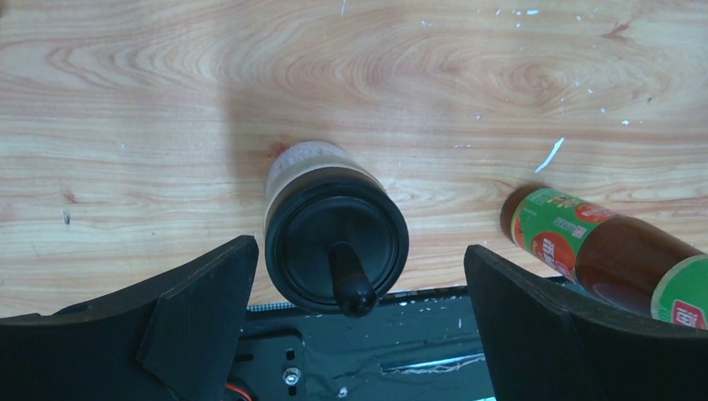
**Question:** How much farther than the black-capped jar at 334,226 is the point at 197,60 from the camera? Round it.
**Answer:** Around 3 in

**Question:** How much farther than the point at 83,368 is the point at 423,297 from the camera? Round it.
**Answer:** Around 10 in

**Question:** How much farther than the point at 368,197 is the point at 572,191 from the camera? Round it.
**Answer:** Around 6 in

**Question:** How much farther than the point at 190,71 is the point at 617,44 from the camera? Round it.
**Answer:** Around 2 in

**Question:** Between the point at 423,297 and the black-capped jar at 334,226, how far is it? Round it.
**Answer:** Around 7 in

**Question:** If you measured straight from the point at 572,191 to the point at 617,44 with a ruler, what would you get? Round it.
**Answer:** Around 5 in

